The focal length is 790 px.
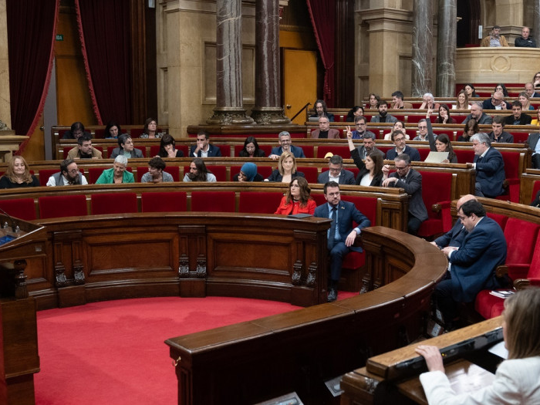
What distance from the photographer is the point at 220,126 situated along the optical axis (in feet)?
38.9

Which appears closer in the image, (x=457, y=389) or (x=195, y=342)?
(x=457, y=389)

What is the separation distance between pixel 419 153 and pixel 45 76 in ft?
20.5

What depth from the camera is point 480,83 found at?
15803 millimetres

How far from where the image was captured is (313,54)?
15.9 meters

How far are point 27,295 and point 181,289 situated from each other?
7.74 ft

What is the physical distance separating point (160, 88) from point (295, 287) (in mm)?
7791

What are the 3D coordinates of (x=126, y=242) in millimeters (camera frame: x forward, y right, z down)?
(6285, -1120, 313)

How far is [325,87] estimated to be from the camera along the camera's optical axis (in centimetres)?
1587

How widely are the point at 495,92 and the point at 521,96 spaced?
3.81 ft

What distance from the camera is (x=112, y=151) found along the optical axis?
34.7 ft

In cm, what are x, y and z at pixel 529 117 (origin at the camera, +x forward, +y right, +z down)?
(980, 328, -107)

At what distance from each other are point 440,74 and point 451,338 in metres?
13.6

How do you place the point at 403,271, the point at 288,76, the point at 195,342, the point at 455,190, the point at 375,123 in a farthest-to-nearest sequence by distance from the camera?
the point at 288,76 > the point at 375,123 > the point at 455,190 > the point at 403,271 > the point at 195,342

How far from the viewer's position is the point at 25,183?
743 cm

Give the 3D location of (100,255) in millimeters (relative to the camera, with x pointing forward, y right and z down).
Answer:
(6269, -1311, 414)

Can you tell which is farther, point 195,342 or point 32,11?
point 32,11

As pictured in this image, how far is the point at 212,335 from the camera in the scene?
3102mm

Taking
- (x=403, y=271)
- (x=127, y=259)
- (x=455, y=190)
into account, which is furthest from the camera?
(x=455, y=190)

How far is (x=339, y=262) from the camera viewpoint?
6.22 m

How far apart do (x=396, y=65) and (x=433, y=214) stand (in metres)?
8.25

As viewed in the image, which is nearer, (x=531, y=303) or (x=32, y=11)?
(x=531, y=303)

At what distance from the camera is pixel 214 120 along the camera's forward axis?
39.3ft
